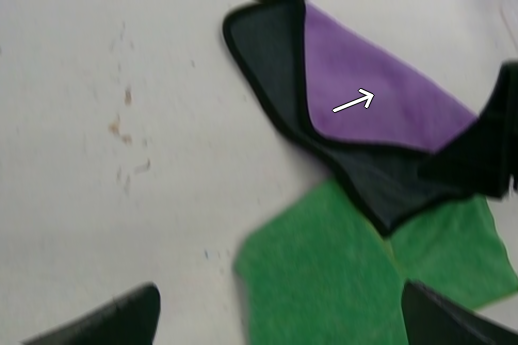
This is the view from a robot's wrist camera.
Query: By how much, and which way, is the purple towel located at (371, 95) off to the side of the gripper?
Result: Right 8.0 centimetres.
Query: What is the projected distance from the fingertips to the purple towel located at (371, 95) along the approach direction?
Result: 30.1 centimetres.
